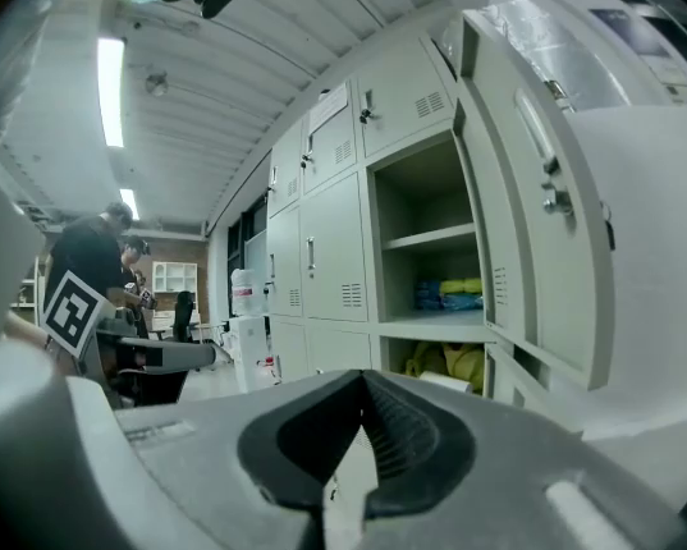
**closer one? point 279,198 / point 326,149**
Checking point 279,198 against point 326,149, the one with less depth is point 326,149.

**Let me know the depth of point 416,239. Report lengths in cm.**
Relative to the camera, point 416,239 sits at a depth of 45.2 centimetres.

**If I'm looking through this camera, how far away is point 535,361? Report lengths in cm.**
Relative to the camera, point 535,361 sits at a depth of 17.5 centimetres.

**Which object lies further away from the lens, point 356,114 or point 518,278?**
Of point 356,114 and point 518,278, the one sitting further away is point 356,114.

